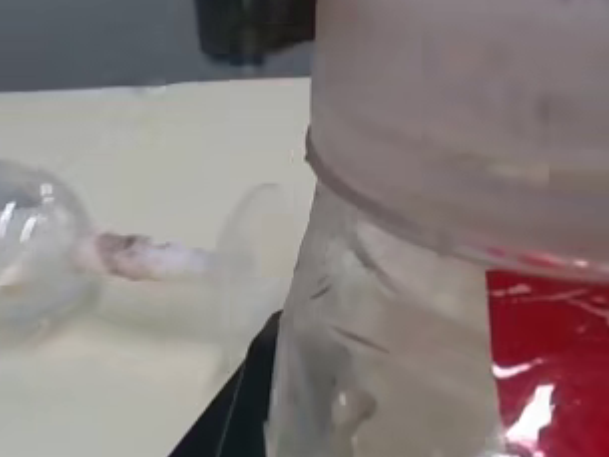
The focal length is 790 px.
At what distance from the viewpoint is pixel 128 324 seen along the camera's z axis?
14.02 inches

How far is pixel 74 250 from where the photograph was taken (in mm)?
347

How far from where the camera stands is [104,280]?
1.275ft

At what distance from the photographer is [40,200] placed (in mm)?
352

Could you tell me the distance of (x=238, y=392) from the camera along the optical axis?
7.2cm

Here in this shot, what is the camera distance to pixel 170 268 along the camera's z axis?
33.4 cm

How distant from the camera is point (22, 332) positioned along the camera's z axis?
0.364 m

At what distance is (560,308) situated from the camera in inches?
2.26
